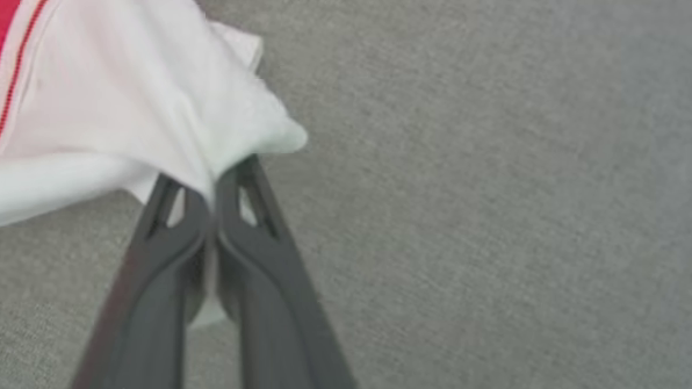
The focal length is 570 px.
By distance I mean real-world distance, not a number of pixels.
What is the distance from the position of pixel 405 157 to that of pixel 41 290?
145mm

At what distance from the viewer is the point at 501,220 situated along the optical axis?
237 mm

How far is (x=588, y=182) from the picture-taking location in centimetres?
24.8

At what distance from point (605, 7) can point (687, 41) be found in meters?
0.039

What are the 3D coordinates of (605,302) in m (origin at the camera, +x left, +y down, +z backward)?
(-0.094, 0.039, -0.246)

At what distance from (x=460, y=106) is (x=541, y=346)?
93 millimetres

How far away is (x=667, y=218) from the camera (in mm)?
257

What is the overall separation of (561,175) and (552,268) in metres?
0.036

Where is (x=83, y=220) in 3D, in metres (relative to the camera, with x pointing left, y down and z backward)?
(0.095, 0.011, -0.195)

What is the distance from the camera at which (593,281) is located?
24.6 centimetres

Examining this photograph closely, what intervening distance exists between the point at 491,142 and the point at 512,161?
0.43 inches

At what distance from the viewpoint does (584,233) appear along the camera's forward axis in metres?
0.246

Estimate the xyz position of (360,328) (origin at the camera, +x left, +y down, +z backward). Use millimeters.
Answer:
(-4, 48, -220)

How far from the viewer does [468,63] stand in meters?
0.236

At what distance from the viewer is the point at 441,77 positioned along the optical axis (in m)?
0.233

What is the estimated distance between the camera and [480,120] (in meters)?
0.237

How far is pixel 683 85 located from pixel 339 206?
15.5 centimetres

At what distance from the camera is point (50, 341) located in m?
0.193
